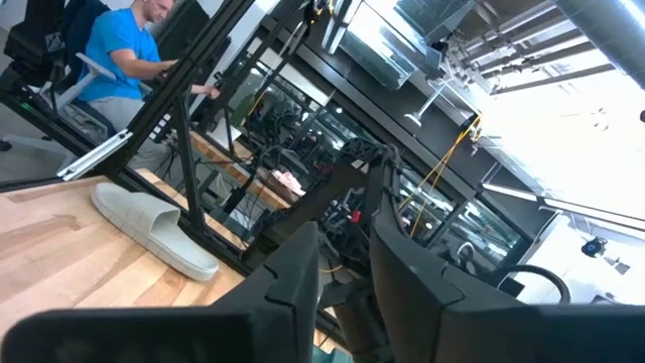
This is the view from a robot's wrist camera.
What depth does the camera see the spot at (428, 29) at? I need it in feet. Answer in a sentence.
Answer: The camera is 9.1 feet from the spot at (428, 29).
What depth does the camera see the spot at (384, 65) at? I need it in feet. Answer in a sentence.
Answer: The camera is 13.3 feet from the spot at (384, 65).
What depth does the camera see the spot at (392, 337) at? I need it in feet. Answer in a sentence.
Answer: The camera is 0.3 feet from the spot at (392, 337).
